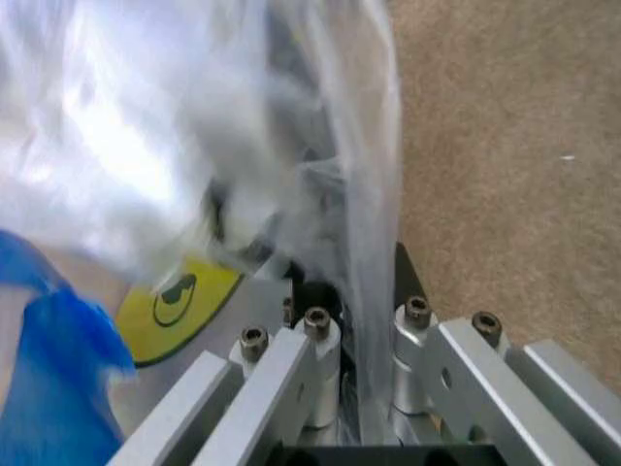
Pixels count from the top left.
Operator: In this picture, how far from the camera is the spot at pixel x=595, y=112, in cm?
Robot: ~29.7 centimetres
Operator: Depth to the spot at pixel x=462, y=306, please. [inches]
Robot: ~12.4 inches
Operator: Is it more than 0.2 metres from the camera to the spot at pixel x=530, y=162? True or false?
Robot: True
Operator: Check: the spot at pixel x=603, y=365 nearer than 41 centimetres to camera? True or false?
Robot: True
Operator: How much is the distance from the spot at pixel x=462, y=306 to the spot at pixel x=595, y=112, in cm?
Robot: ~18.5 centimetres
